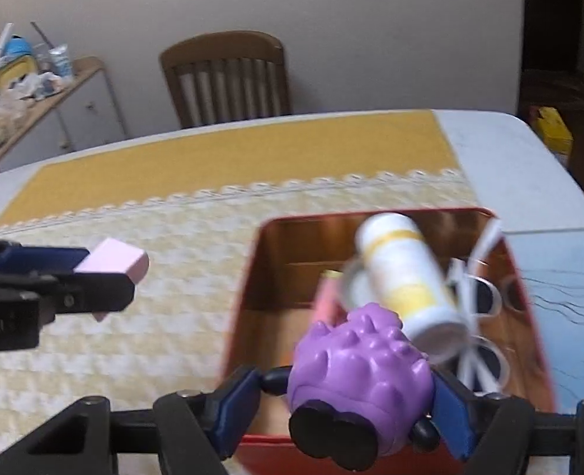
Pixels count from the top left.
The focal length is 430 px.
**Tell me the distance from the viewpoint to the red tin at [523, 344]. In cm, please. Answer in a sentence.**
From the lens, the red tin at [523, 344] is about 24.4 cm away.

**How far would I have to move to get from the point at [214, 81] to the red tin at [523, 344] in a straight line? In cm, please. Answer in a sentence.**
The real-world distance between the point at [214, 81] and the red tin at [523, 344] is approximately 119.5 cm.

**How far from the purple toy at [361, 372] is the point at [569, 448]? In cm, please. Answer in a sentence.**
As the crow flies, the point at [569, 448] to the purple toy at [361, 372] is 6.1 cm.

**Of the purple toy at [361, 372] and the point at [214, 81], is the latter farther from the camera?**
yes

